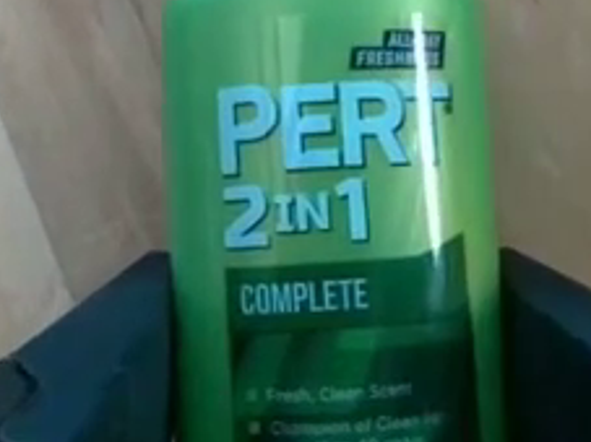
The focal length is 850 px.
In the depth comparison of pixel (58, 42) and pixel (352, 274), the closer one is pixel (352, 274).
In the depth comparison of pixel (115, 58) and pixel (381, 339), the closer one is pixel (381, 339).
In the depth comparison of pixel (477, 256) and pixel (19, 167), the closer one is pixel (477, 256).
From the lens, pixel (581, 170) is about 103 millimeters away.
